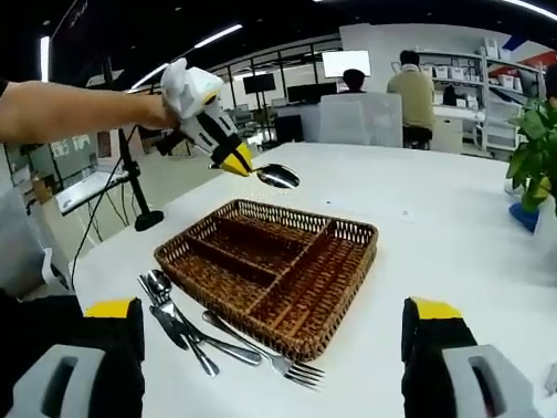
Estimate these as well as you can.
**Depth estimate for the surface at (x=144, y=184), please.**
3949 mm

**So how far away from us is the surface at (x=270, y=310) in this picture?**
310 mm

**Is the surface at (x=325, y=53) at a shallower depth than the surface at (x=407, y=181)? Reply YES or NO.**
NO

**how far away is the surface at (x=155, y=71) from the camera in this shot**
4668 mm

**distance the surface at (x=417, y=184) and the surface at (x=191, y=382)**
719 mm

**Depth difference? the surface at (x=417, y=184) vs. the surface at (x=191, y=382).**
392 mm

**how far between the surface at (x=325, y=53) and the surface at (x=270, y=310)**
3273 mm

